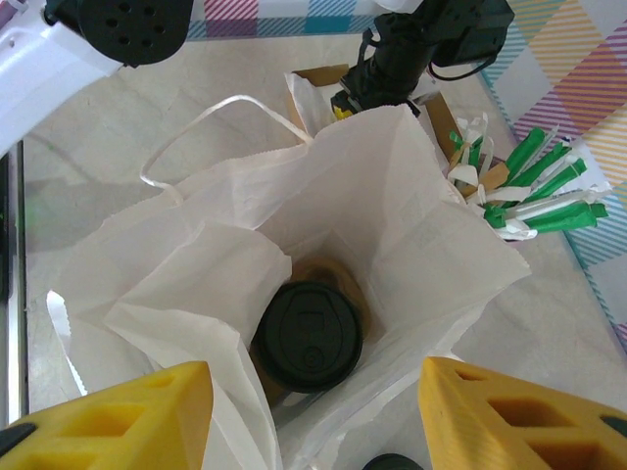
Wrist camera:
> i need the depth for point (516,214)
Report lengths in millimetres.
Depth: 382 millimetres.
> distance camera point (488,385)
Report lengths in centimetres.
Around 7.4 centimetres.
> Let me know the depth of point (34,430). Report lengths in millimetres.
About 63 millimetres from the camera.
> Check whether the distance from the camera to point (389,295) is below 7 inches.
no
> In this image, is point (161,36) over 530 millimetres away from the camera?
no
